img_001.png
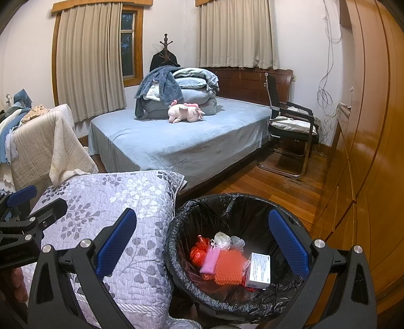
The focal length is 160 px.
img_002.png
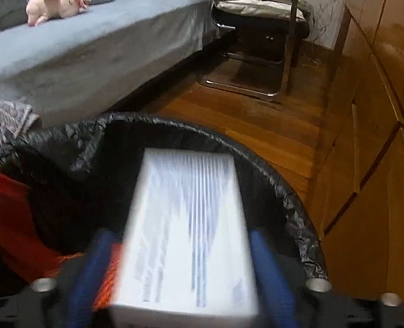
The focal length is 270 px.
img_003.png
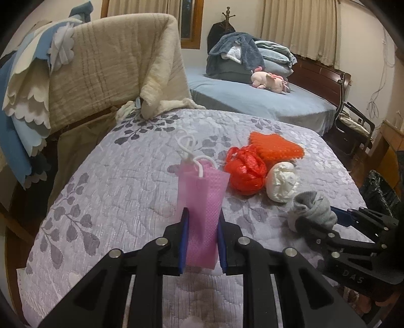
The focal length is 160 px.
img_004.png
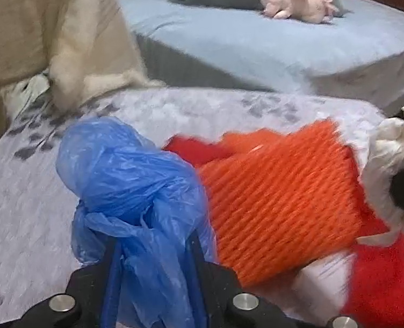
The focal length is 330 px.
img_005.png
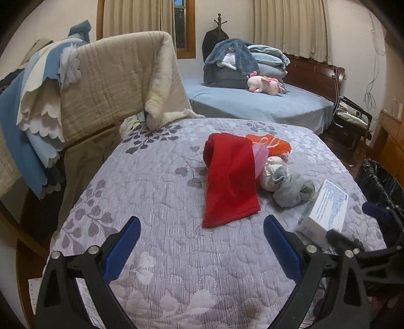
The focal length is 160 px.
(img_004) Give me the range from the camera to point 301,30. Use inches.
40.2
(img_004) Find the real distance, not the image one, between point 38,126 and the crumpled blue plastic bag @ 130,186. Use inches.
14.0
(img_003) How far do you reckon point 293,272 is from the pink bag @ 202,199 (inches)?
2.6
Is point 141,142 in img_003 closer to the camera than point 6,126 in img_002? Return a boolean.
true
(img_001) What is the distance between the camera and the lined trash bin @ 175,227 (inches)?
13.2
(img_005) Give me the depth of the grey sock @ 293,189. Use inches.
7.0
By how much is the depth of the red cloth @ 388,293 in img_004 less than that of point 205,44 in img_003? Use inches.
72.2
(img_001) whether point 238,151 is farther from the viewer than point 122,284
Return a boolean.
true
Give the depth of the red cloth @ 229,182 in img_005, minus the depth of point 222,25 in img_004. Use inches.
-32.8
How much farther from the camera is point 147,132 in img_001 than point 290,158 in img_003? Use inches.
36.0
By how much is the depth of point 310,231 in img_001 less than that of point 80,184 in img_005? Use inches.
5.2
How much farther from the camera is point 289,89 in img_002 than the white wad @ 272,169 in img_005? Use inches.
51.2
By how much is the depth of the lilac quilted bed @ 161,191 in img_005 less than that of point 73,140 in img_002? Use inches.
2.0
